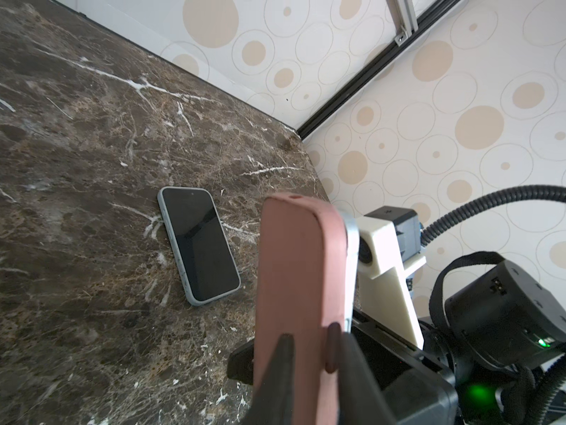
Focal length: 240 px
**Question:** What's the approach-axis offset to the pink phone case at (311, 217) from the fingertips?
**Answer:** Still 0.013m.

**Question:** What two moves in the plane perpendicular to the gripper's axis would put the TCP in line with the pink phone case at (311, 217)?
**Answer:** The gripper should go 0.001m to the left and 0.048m up.

